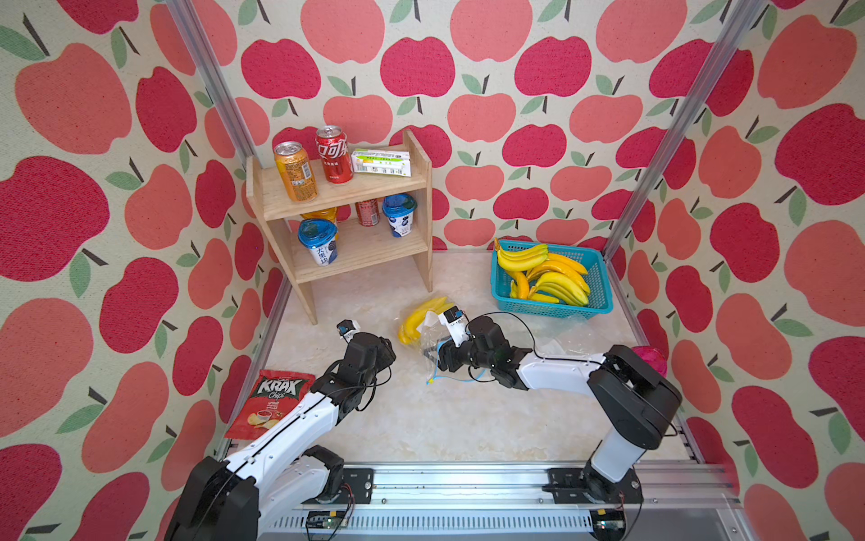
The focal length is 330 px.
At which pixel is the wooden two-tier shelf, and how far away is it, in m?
(359, 248), 0.955 m
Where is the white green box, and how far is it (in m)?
(395, 162), 0.775 m
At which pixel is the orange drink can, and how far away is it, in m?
(291, 159), 0.654 m
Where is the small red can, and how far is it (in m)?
(368, 211), 0.954 m
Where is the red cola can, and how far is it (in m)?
(332, 143), 0.702 m
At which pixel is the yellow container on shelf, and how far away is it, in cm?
(329, 214), 89.3 cm
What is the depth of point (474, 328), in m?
0.719
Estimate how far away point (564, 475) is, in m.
0.764
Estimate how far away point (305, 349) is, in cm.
98.4
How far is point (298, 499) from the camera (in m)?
0.579
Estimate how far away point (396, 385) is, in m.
0.920
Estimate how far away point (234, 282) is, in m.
0.896
